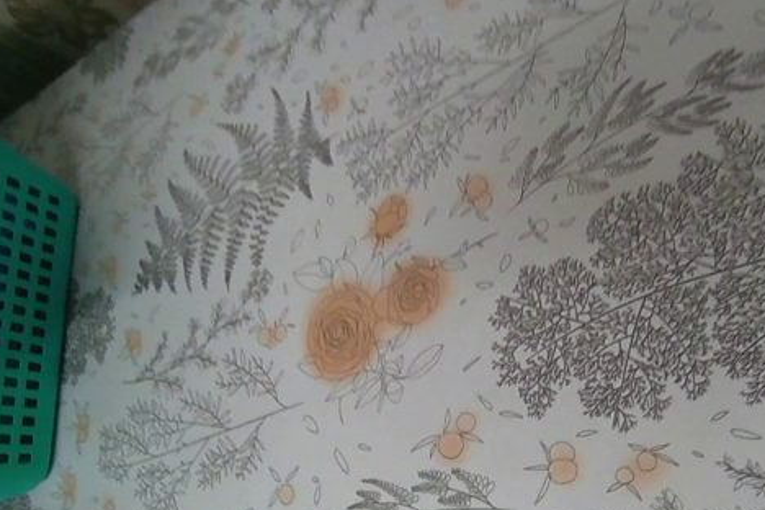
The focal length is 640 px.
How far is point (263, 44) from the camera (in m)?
0.355
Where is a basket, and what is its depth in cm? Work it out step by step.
Location: (10, 213)
Opposite edges: (12, 151), (12, 496)
Apparent span = 496 − 151 = 345 px
Real span ≈ 19.9 cm
Depth = focal length × real span / apparent span = 640 × 19.9 / 345 = 36.9 cm
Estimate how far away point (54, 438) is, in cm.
38.5
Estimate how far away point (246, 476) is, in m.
0.303
